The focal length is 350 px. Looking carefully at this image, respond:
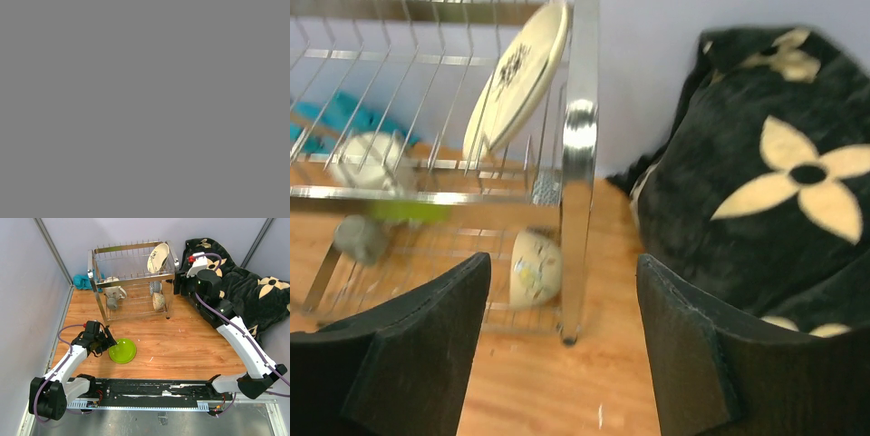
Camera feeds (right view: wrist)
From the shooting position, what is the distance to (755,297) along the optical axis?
0.370 m

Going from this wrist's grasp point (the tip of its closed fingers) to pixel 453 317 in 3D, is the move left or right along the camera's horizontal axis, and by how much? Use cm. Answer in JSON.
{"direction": "left", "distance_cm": 3.1}

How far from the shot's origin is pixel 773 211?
0.373m

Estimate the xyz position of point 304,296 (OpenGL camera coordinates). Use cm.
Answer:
(-44.6, -13.0, -56.9)

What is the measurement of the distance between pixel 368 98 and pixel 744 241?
69.5 cm

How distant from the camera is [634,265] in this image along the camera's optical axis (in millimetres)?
608

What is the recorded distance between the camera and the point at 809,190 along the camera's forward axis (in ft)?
1.201

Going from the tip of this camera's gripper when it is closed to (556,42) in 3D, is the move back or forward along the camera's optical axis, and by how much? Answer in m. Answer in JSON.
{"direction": "forward", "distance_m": 0.093}

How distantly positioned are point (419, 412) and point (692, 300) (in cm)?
7.3

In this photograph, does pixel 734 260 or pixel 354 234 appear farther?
pixel 354 234

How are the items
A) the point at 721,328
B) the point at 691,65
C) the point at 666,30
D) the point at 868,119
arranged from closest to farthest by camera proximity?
1. the point at 721,328
2. the point at 868,119
3. the point at 666,30
4. the point at 691,65

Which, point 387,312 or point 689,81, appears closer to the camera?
point 387,312

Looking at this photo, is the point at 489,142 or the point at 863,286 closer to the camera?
the point at 489,142

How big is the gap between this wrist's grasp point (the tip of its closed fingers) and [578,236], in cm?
11.8

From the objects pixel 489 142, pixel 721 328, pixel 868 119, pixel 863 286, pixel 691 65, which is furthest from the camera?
pixel 691 65

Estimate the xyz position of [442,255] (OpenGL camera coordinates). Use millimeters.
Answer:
(-235, -69, -613)

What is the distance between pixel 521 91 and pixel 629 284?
403 mm

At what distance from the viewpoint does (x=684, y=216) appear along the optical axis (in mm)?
442

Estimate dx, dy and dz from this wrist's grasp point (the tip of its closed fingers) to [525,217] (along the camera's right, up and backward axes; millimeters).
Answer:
(-29, 18, -94)

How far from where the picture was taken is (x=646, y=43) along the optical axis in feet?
1.579

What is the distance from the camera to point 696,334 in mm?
77

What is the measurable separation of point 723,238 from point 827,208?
0.105m

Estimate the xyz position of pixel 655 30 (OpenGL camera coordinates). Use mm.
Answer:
(104, 245, -465)

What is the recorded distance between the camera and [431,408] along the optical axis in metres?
0.090

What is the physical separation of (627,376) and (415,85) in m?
0.611

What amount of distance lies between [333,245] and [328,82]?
0.335m

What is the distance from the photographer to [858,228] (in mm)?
344
